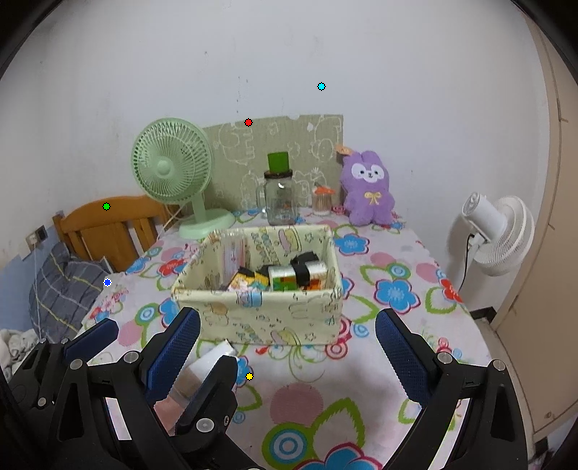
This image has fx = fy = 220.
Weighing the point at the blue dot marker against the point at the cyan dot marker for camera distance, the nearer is the point at the cyan dot marker.
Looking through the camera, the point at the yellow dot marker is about 9.1 in away.
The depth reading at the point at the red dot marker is 22.0 in.
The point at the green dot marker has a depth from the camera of 26.7 in.
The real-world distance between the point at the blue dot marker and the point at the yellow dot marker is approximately 27.0 in.
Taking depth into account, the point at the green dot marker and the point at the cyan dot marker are 35.3 in apart.
